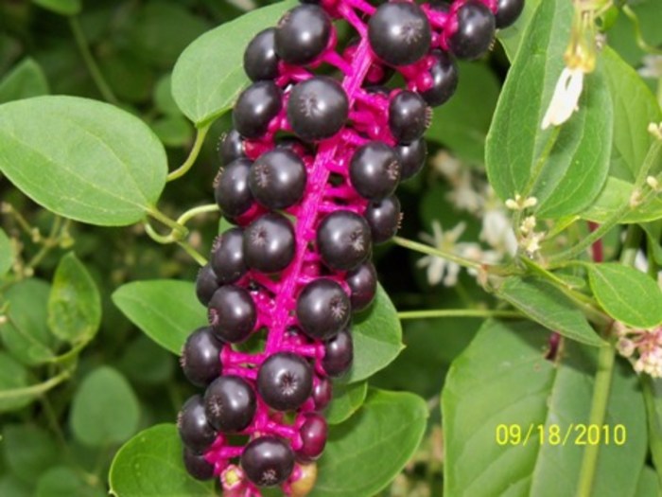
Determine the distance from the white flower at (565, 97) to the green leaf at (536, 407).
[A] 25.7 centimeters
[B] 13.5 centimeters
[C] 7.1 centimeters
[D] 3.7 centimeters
C
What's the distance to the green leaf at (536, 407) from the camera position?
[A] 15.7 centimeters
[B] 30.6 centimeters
B
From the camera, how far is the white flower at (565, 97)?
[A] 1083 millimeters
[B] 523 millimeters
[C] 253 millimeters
C
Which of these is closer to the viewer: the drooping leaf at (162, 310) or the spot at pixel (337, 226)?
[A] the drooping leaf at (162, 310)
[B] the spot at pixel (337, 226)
B
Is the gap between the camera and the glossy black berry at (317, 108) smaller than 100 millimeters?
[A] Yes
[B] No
B
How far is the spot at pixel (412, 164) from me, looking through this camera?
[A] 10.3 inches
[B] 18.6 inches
A
